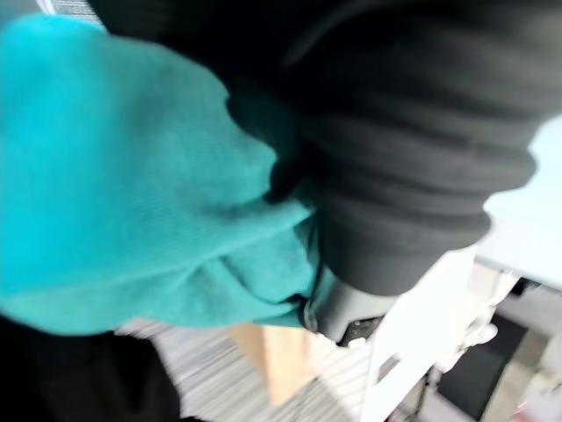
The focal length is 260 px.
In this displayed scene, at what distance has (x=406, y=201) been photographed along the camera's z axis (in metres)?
0.082

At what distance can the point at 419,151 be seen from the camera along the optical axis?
0.072 meters

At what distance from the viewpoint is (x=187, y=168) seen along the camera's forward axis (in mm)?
79

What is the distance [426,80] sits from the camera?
0.067 meters

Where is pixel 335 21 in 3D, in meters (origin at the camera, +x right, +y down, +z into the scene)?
(0.013, -0.053, 0.071)

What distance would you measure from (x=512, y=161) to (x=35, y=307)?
145 millimetres

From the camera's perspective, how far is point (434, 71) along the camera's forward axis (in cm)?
6.5

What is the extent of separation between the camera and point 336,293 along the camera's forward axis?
112 mm

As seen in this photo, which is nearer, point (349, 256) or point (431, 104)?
point (431, 104)

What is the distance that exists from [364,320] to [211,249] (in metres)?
0.080

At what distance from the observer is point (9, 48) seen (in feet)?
0.222

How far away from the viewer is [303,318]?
0.414 feet

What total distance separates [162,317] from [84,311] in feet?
0.076

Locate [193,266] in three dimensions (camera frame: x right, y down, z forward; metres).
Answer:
(-0.030, 0.015, 0.084)

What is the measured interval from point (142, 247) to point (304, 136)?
61 mm
